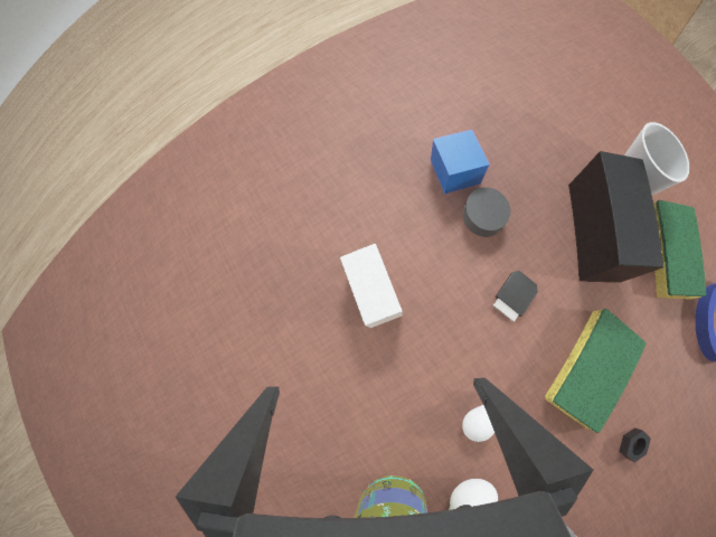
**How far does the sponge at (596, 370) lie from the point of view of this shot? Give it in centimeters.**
25.8 cm.

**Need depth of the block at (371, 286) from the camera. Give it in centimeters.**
27.9 cm.

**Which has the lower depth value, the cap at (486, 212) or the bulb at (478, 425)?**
The bulb.

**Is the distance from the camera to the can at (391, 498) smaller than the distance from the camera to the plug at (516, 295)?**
Yes.

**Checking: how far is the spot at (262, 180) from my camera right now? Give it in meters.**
0.374 m.

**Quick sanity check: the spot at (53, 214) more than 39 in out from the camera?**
Yes.

